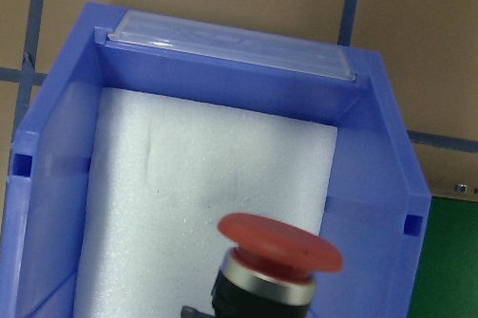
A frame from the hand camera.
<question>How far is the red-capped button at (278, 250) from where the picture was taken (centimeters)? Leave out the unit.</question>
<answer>14.2</answer>
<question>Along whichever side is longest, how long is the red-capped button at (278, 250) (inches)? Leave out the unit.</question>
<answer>1.7</answer>
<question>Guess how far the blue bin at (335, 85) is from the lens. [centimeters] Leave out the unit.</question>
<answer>28.4</answer>
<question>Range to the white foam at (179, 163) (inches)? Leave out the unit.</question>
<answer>12.5</answer>
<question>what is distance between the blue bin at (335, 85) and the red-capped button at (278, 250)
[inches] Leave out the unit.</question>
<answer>7.0</answer>
